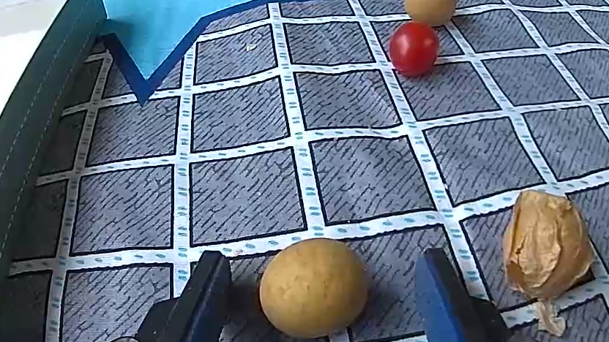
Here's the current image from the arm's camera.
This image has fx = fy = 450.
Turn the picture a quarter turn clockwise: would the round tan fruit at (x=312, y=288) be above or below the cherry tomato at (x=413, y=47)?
Above
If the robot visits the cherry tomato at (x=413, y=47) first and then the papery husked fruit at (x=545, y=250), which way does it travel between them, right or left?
Right
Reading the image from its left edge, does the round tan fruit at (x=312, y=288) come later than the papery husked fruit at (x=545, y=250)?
No
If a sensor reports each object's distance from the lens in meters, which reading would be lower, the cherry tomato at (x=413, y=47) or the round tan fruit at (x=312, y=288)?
The round tan fruit
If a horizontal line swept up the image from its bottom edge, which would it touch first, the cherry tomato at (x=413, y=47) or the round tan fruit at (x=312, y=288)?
The round tan fruit
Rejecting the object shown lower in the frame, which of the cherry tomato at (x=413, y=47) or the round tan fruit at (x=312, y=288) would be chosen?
The cherry tomato
